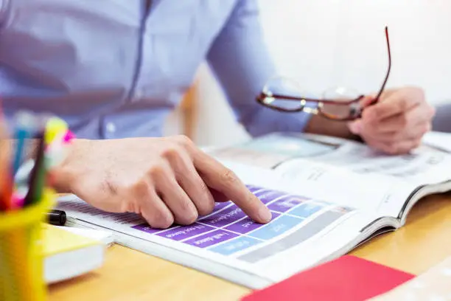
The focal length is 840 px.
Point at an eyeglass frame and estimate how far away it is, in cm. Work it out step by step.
Location: (320, 102)
Edges: (259, 103), (386, 82)
Size in pixels = √((386 - 259)² + (103 - 82)²) = 129 px
True size ≈ 13.7 cm
Depth = focal length · true size / size in pixels = 840 · 13.7 / 129 = 89.2 cm
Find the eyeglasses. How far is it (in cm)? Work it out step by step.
Location: (324, 106)
Edges: (258, 102), (382, 93)
Size in pixels = √((382 - 258)² + (102 - 93)²) = 124 px
True size ≈ 13.5 cm
Depth = focal length · true size / size in pixels = 840 · 13.5 / 124 = 91.5 cm
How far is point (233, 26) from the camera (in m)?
1.148
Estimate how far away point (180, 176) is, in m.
0.607
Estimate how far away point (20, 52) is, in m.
0.876
